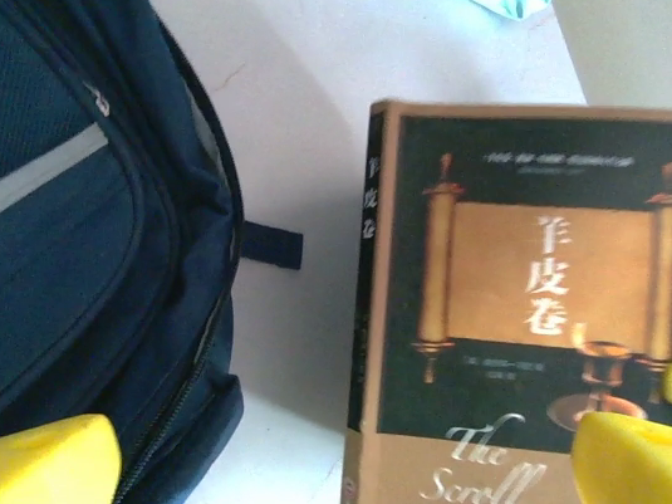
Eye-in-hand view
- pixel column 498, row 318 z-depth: 0.205 metres
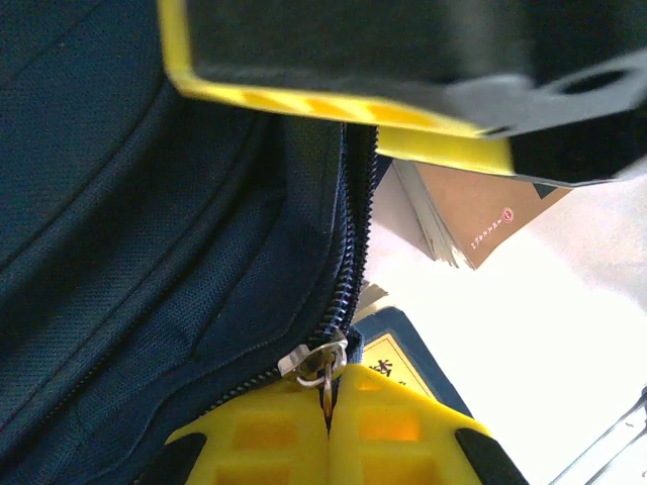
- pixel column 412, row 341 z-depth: 0.195 metres
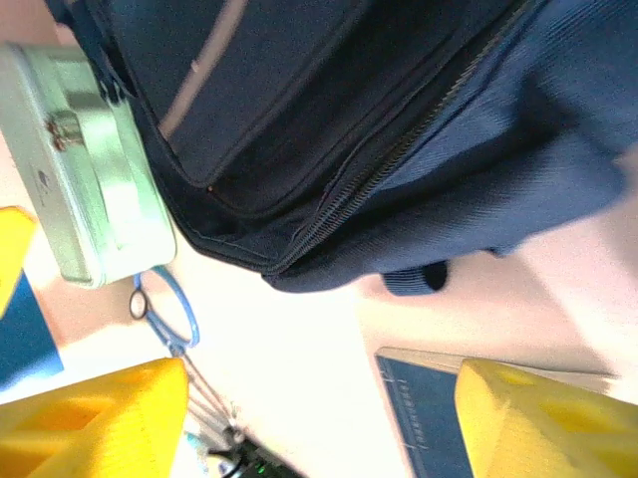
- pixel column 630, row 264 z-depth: 0.145 metres
